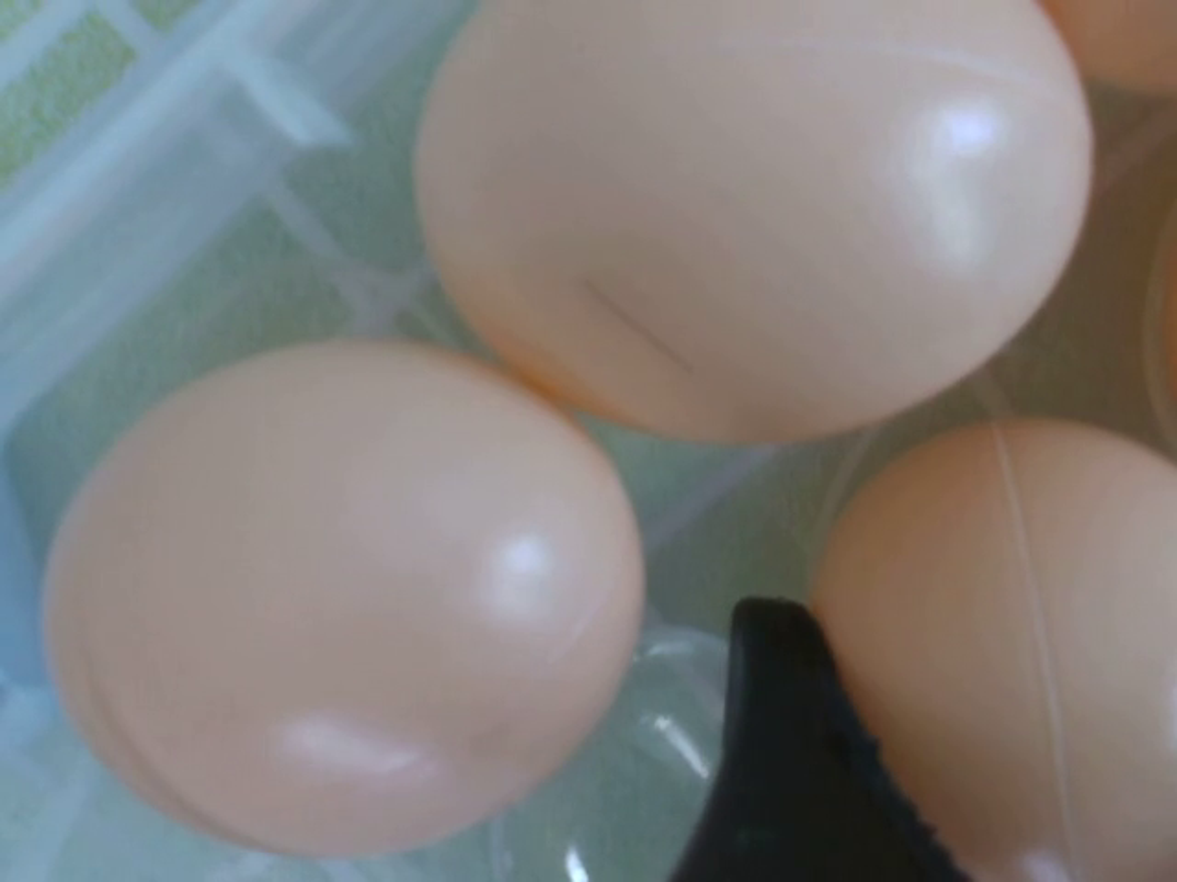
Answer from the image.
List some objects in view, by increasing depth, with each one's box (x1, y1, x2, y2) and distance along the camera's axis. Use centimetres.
brown egg: [417, 0, 1091, 441], 8.0 cm
brown egg: [48, 344, 644, 856], 8.3 cm
brown egg: [815, 421, 1177, 882], 9.5 cm
clear plastic container: [0, 0, 1177, 882], 11.8 cm

